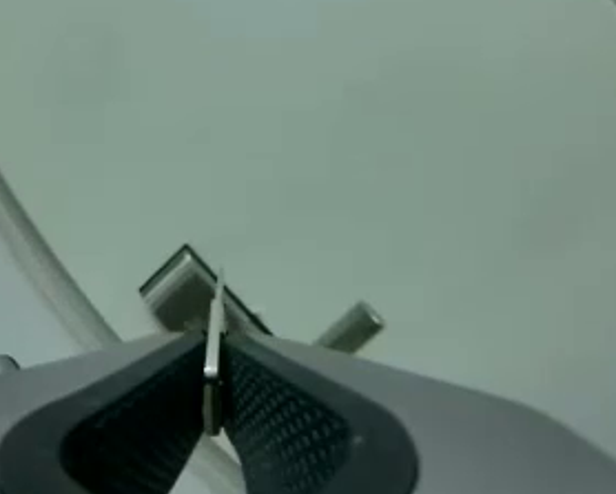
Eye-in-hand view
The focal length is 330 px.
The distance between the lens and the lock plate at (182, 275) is 275 mm.
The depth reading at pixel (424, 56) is 236 mm.
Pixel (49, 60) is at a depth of 237 mm.
